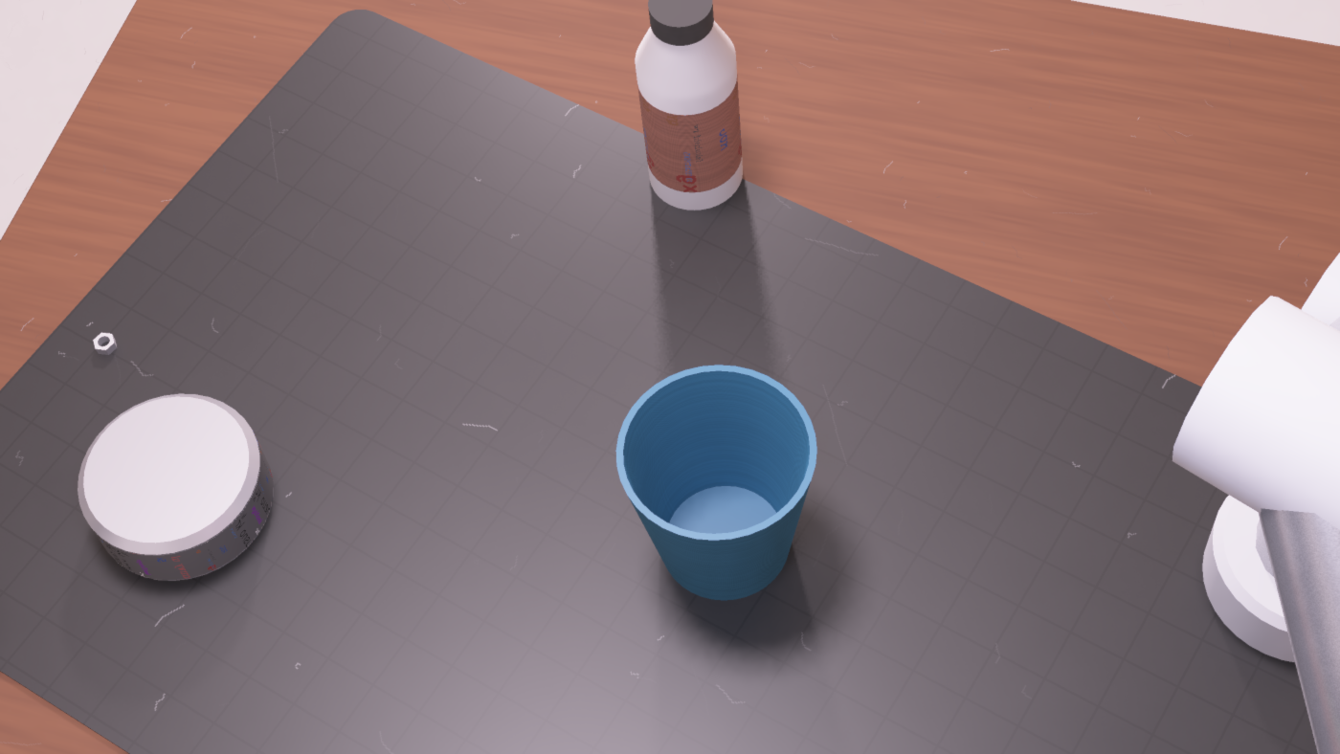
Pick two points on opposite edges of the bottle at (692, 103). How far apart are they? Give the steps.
True span ≈ 4.7 cm
Edge pixels: (641, 107), (738, 101)
Apparent span = √((738 − 641)² + (107 − 101)²) = 97 px
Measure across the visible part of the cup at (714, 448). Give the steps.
True span ≈ 10.1 cm
Edge pixels: (674, 374), (780, 571)
Apparent span = √((780 − 674)² + (571 − 374)²) = 224 px
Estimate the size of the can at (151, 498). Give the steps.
True span ≈ 8.4 cm
Edge pixels: (91, 529), (259, 445)
Apparent span = √((259 − 91)² + (529 − 445)²) = 188 px
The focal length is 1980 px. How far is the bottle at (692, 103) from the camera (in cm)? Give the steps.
Depth = focal length × true span / apparent span = 1980 × 4.7 / 97 = 95.9 cm
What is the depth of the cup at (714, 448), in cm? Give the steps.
Depth = focal length × true span / apparent span = 1980 × 10.1 / 224 = 89.3 cm
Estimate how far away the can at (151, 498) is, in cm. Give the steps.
Depth = focal length × true span / apparent span = 1980 × 8.4 / 188 = 88.5 cm
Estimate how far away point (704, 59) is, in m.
0.93
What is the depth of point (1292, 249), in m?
0.98
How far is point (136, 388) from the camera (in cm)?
97.9
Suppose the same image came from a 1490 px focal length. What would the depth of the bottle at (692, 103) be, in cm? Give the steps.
Depth = focal length × true span / apparent span = 1490 × 4.7 / 97 = 72.2 cm
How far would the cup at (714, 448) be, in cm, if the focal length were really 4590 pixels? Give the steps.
Depth = focal length × true span / apparent span = 4590 × 10.1 / 224 = 207.0 cm
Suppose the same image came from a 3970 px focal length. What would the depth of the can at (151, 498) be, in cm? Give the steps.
Depth = focal length × true span / apparent span = 3970 × 8.4 / 188 = 177.4 cm
